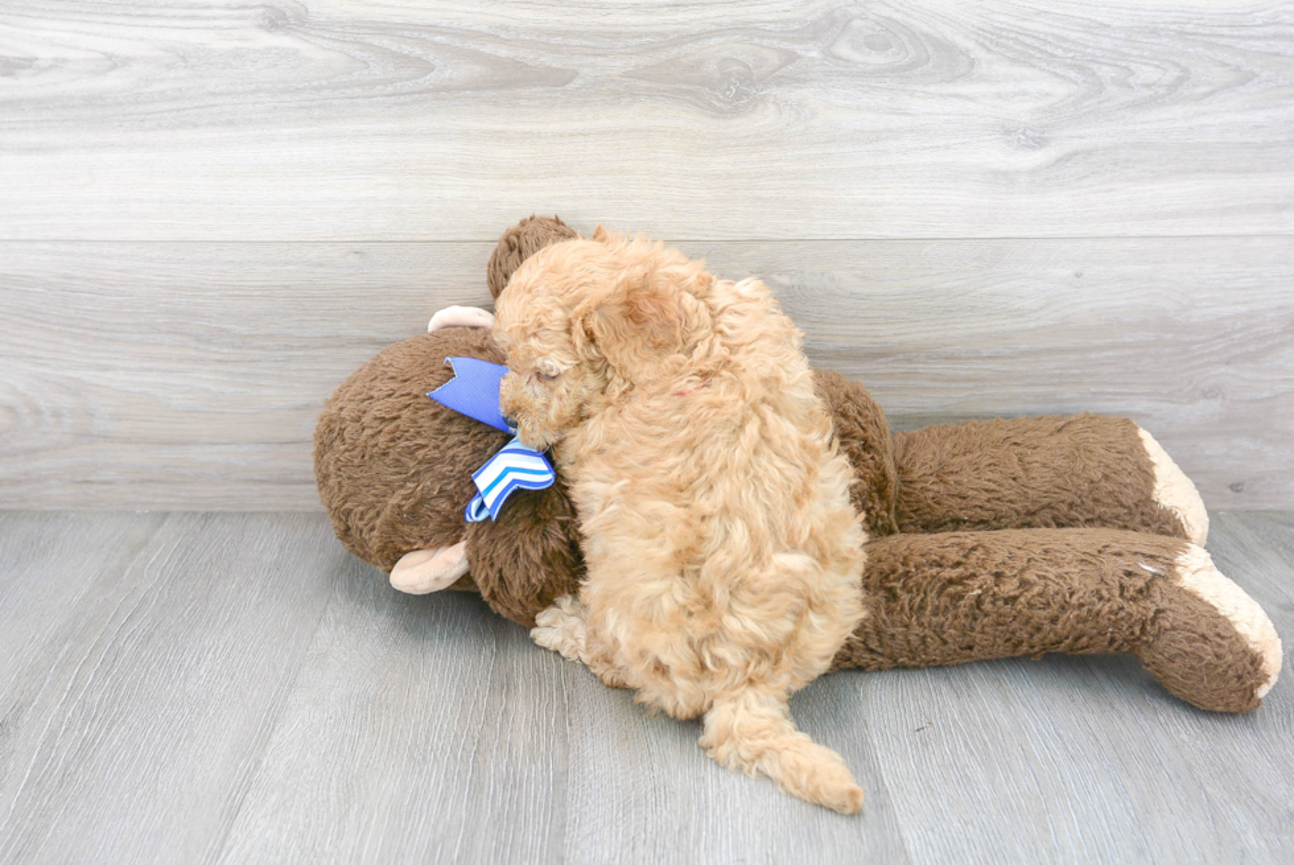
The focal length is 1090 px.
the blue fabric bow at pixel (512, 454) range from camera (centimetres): 60
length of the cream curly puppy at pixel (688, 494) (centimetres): 31
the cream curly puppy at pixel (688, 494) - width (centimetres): 17
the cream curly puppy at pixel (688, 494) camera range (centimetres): 55
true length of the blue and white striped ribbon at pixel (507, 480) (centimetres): 5
